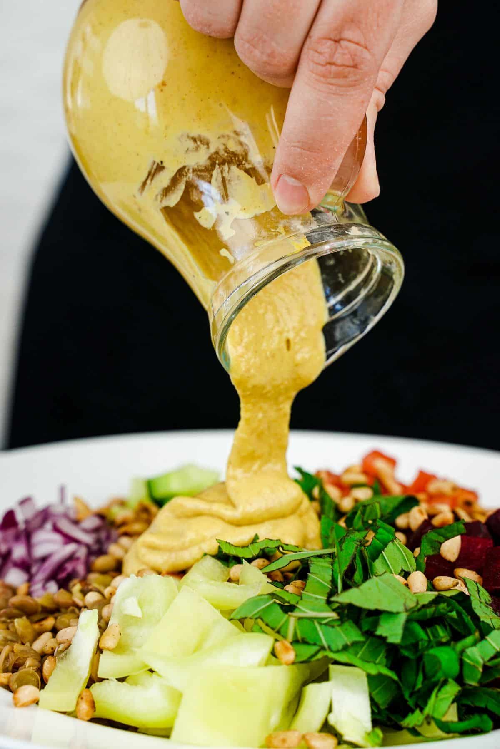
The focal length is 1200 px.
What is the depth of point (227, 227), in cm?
32.3
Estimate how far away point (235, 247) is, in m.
0.323
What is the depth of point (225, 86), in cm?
31.6
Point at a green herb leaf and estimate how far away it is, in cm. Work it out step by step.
Position in the image: (379, 595)
Opposite edges: (334, 595), (413, 595)
Apparent span = 413 - 334 = 79 px
Real span: about 2.0 cm
Depth = focal length * real span / apparent span = 1200 * 2.0 / 79 = 30.4 cm
